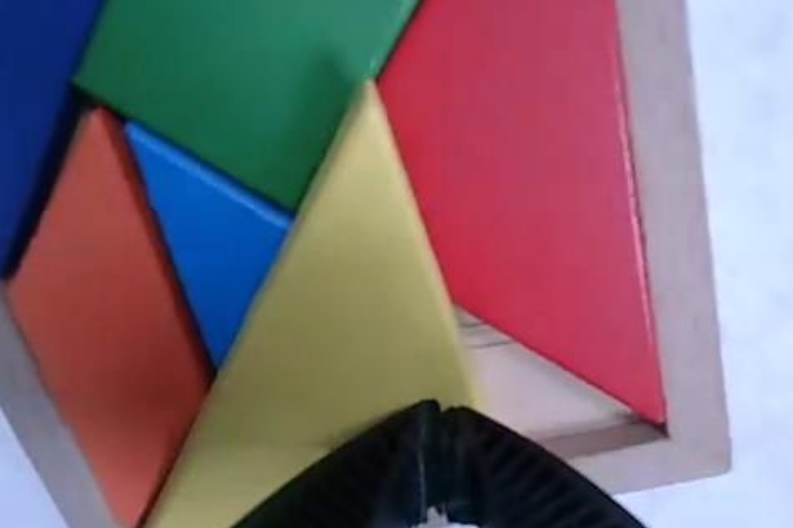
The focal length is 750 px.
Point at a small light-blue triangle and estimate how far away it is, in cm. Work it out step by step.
Location: (209, 236)
Edges: (168, 246), (271, 205)
Size in the image = √((271 − 168)² + (246 − 205)²) = 111 px
Real size ≈ 1.7 cm
Depth = focal length × real size ÷ size in the image = 750 × 1.7 ÷ 111 = 11.5 cm
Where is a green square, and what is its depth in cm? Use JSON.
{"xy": [242, 52], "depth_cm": 10.0}
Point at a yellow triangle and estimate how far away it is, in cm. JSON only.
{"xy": [343, 351], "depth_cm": 11.9}
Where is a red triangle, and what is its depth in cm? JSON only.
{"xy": [526, 151], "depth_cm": 10.7}
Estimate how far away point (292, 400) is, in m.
0.123
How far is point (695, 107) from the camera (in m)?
0.105
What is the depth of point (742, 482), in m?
0.140
